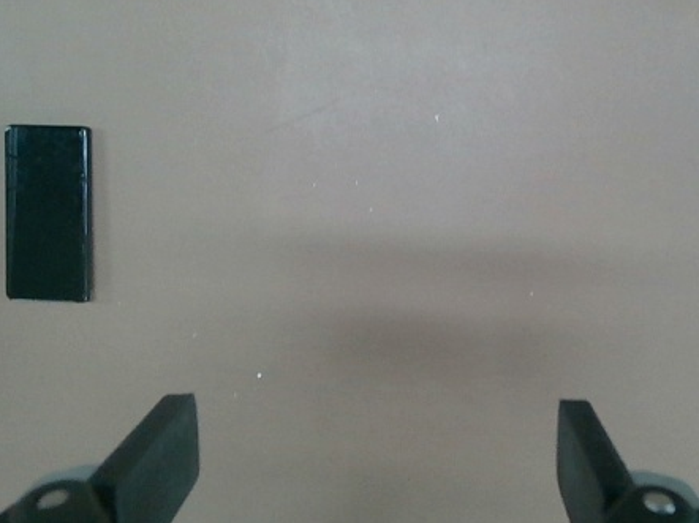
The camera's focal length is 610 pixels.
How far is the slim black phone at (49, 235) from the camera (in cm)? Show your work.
Real size ≈ 15.6 cm
Edge pixels: (48, 125), (50, 298)
Apparent size = √((50 - 48)² + (298 - 125)²) = 173 px
Distance = focal length × real size / apparent size = 610 × 15.6 / 173 = 55.0 cm
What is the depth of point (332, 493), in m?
0.566
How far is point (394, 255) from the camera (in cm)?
55.0
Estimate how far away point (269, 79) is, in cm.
53.8
